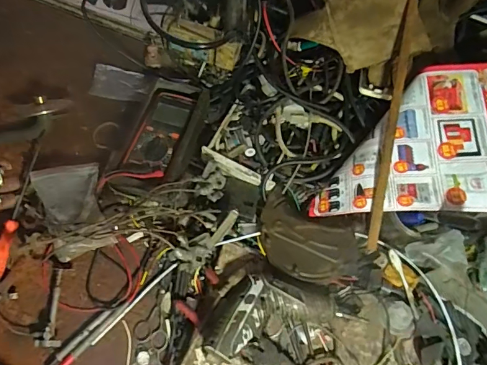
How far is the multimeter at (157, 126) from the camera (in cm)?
68.2
